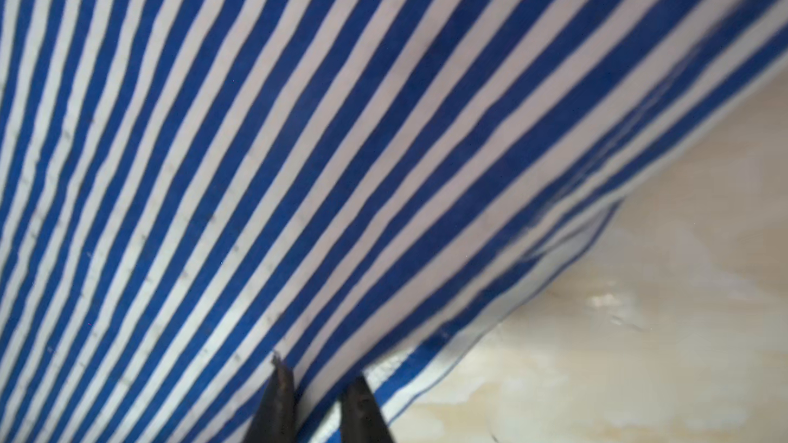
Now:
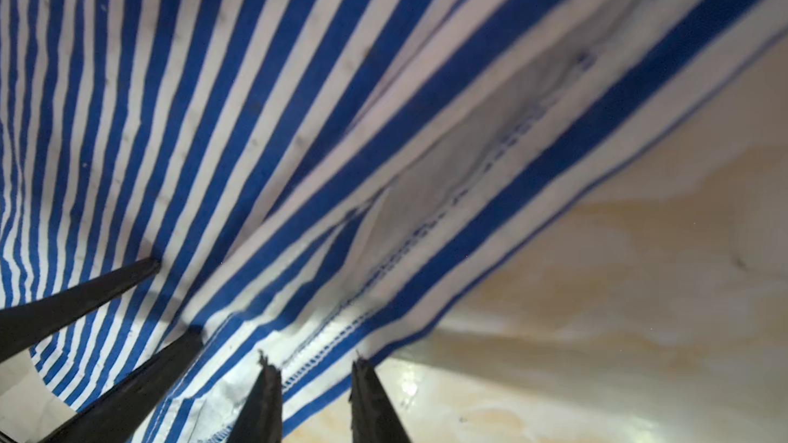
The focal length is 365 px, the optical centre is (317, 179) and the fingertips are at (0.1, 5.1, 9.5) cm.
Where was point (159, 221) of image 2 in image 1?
[120, 396]
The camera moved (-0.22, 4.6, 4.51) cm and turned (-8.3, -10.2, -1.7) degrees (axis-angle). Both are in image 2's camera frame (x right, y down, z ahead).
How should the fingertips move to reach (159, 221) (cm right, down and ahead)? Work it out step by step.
In image 1: (120, 396)
Lens distortion: small, but non-square pixels can throw off triangulation
Depth by eye ≈ 12.5 cm
Right of the camera = (x − centre x) × depth ÷ focal length = (159 − 317) × 12.5 ÷ 365 = -5.4 cm
Down from the camera = (y − centre y) × depth ÷ focal length = (221 − 179) × 12.5 ÷ 365 = 1.4 cm
Offset = (right, down, depth) − fingertips = (-5.4, 1.4, 12.5) − (0.1, 5.1, 9.5) = (-5.5, -3.7, 3.0) cm
Between the fingers? no
